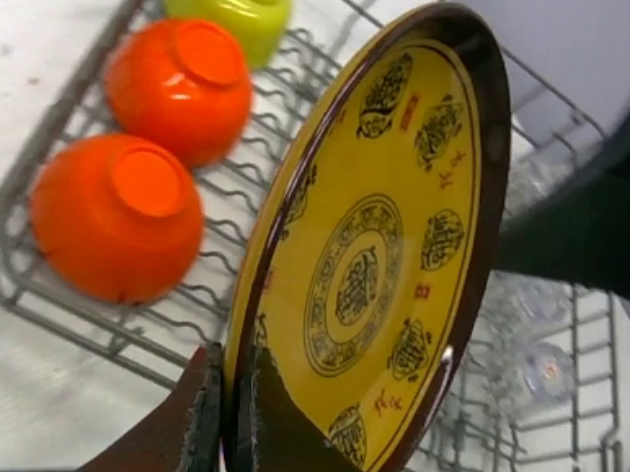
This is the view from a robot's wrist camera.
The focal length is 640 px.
What gripper opening do I need for the orange bowl @ (115,204) (millimetres)? A rough figure will do. Use a full sentence.
Measured across, the orange bowl @ (115,204) comes to 103 millimeters.
Estimate the camera's range to the dish rack. [millimetres] A rough figure will do. Use a full sentence.
From where the picture was taken, the dish rack is about 571 millimeters away.
The orange bowl @ (115,204) or the patterned plate: which one is farther away from the camera? Use a full sentence.
Of the pair the orange bowl @ (115,204) and the patterned plate, the one farther out is the orange bowl.
